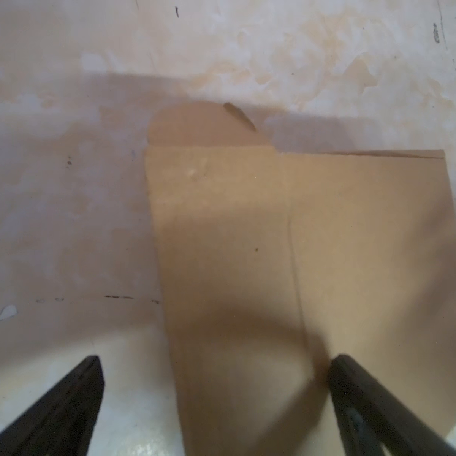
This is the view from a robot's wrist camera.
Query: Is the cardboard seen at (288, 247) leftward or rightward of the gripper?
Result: right
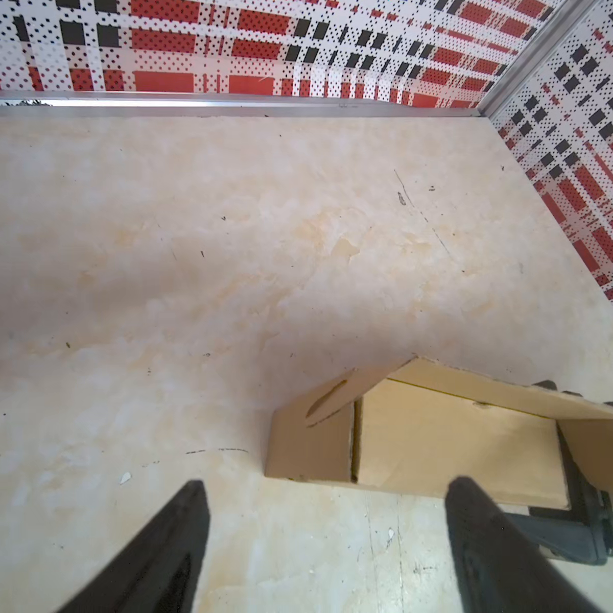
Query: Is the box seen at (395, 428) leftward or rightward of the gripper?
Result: right
